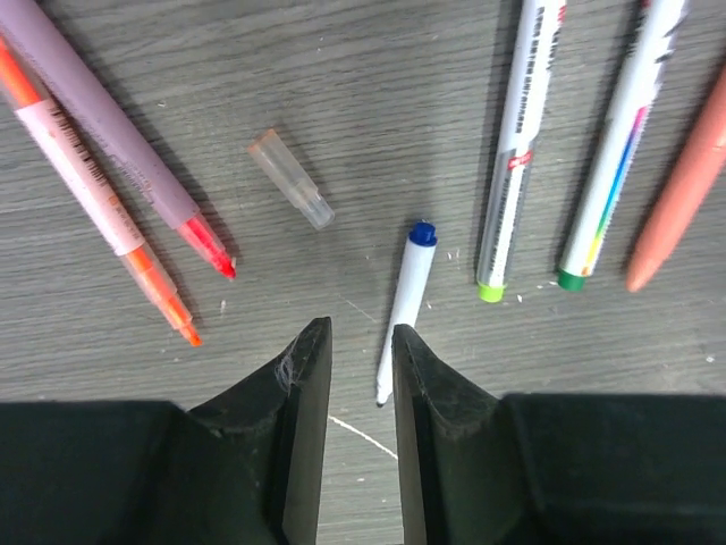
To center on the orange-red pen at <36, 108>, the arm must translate left.
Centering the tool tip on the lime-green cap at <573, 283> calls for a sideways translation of 8 cm right.
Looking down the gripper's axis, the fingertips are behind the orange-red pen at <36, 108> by 3 cm.
